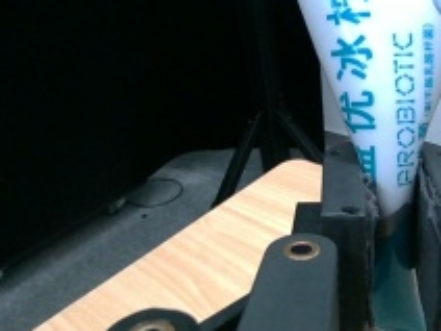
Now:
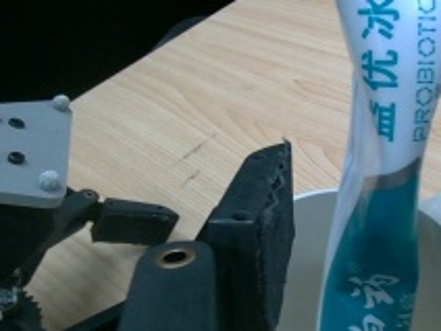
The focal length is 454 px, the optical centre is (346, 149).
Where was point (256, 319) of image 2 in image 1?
on the gripper
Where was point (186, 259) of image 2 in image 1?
on the gripper
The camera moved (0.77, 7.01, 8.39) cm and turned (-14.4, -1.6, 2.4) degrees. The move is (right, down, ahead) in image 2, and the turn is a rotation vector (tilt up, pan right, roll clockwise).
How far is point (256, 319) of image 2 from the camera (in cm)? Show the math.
Match in image 1: it moves with the camera, so can't triangulate
Depth by eye ≈ 7.3 cm
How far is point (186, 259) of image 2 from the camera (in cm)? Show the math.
Match in image 1: it moves with the camera, so can't triangulate
Depth by eye ≈ 6.5 cm
